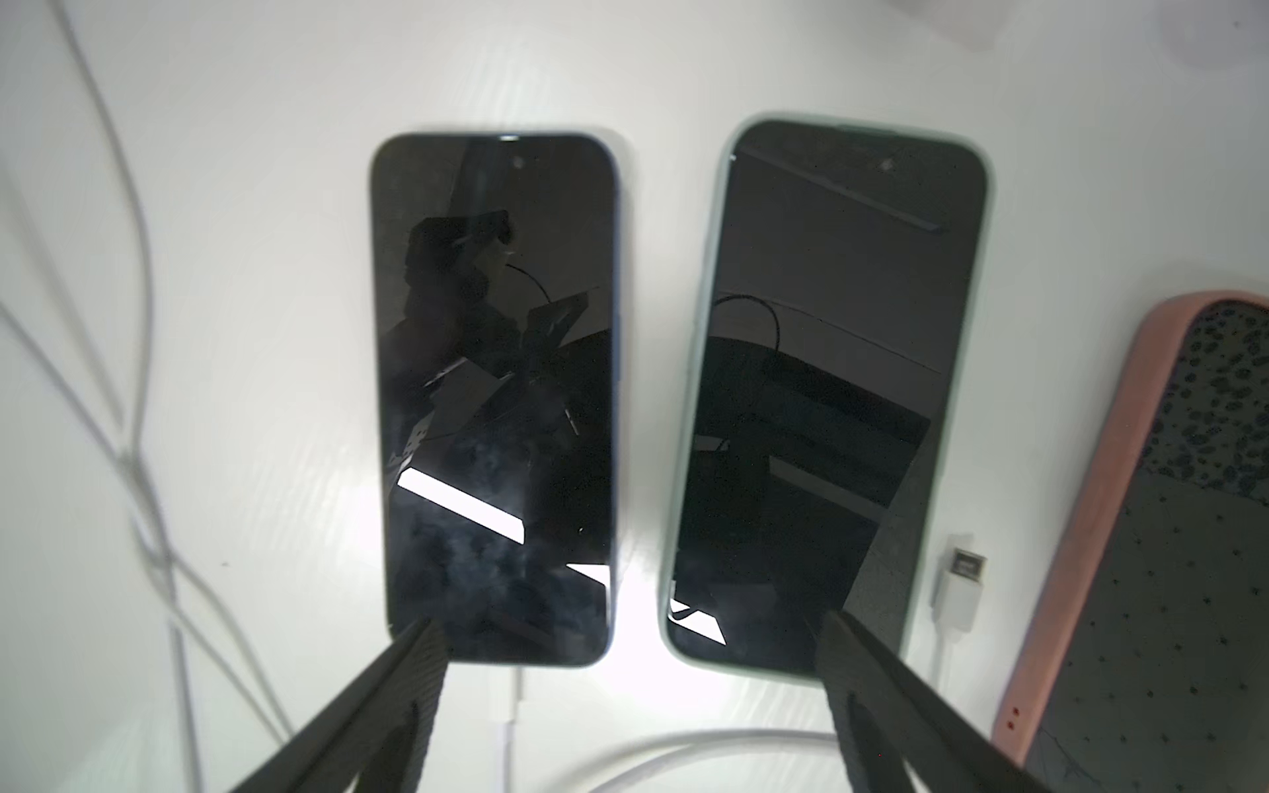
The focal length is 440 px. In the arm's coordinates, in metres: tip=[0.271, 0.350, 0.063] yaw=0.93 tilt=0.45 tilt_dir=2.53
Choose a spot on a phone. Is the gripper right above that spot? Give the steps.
Phone: pixel (496, 210)
Where the gripper would land: (632, 555)
Error right in the image ≈ -0.041 m
Error up in the image ≈ 0.098 m
Image right, in the arm's axes = (cos(yaw), sin(yaw)) = (cos(0.93), sin(0.93)) = (0.598, 0.802)
Image up, in the arm's axes = (-sin(yaw), cos(yaw)) = (-0.802, 0.598)
Move = error right × image right + error up × image up = -0.041 × (0.598, 0.802) + 0.098 × (-0.802, 0.598) = (-0.103, 0.026) m
New position = tip + move = (0.271, 0.350) + (-0.103, 0.026) = (0.168, 0.376) m
Length of the move = √((-0.103)² + 0.026²) = 0.106 m
Lined up (within 0.02 m)? 0.106 ≥ 0.02, so no
